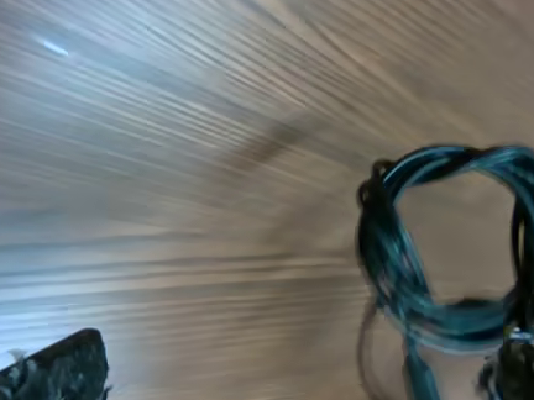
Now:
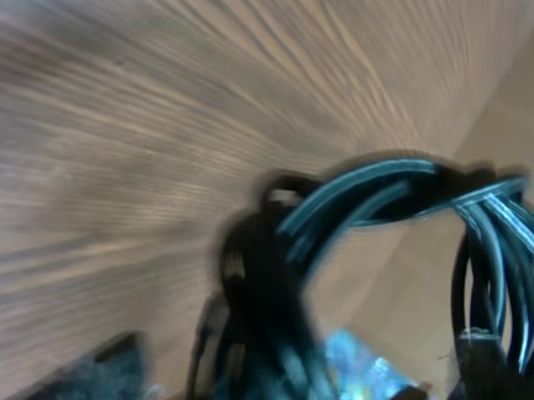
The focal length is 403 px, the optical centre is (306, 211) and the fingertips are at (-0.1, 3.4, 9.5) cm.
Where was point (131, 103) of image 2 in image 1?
[313, 169]
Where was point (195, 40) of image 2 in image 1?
[343, 131]
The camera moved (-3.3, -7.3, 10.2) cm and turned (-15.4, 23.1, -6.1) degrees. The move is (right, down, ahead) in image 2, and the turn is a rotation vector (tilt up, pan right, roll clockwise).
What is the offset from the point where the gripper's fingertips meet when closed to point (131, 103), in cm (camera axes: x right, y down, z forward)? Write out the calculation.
Match in image 1: (313, 169)
Lens distortion: small
With the camera's turn undone = (313, 169) rotated by (15.4, -23.1, 6.1) degrees = (148, 35)
Parallax in y = 35 − 103 = -68 px
Pixels from centre = 35 − 211 = -176 px
Depth = (focal length × move down − pixels from centre × move ahead) / parallax = (403 × (-7.3) − (-176) × 10.2) / (-68) = (-2941.9 − (-1795.2)) / (-68) = -1146.7 / (-68) = 16.9 cm
Right of the camera = (x − centre x) × depth / focal length = (131 − 306) × 16.9 / 403 = -7.3 cm
Down from the camera = (y − centre y) × depth / focal length = (103 − 211) × 16.9 / 403 = -4.5 cm
From the fingertips = (right, down, depth) − fingertips = (-7.3, -4.5, 16.9) − (-0.1, 3.4, 9.5) = (-7.2, -7.9, 7.4) cm
Would the fingertips close on that exact spot? no
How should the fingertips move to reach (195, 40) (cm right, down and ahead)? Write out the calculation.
Match in image 1: (343, 131)
Lens distortion: small
With the camera's turn undone = (343, 131) rotated by (15.4, -23.1, 6.1) degrees = (187, -3)
Parallax in y = -3 − 40 = -43 px
Pixels from centre = -3 − 211 = -214 px
Depth = (focal length × move down − pixels from centre × move ahead) / parallax = (403 × (-7.3) − (-214) × 10.2) / (-43) = (-2941.9 − (-2182.8)) / (-43) = -759.1 / (-43) = 17.7 cm
Right of the camera = (x − centre x) × depth / focal length = (195 − 306) × 17.7 / 403 = -4.9 cm
Down from the camera = (y − centre y) × depth / focal length = (40 − 211) × 17.7 / 403 = -7.5 cm
From the fingertips = (right, down, depth) − fingertips = (-4.9, -7.5, 17.7) − (-0.1, 3.4, 9.5) = (-4.8, -10.9, 8.2) cm
Would the fingertips close on that exact spot? no
